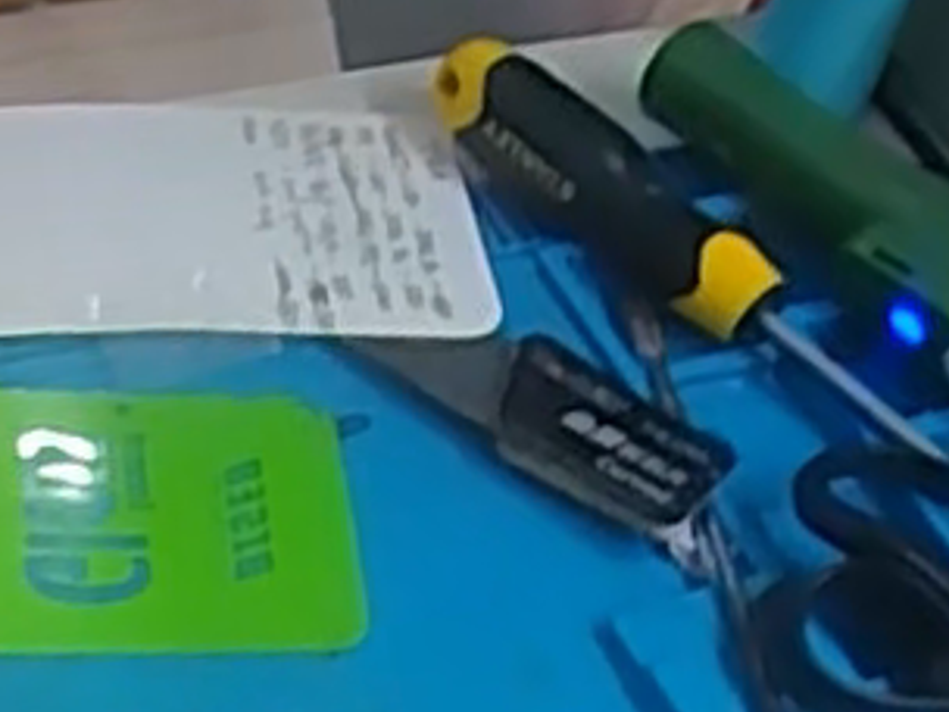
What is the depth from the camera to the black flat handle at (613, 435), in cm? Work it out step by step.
Edge pixels: (503, 377), (708, 500)
Physical size across the view: about 5.4 cm
Size in the image = sqrt((708 - 503)^2 + (500 - 377)^2) = 239 px
Focal length: about 2050 px
Distance = focal length * physical size / size in the image = 2050 * 5.4 / 239 = 46.3 cm
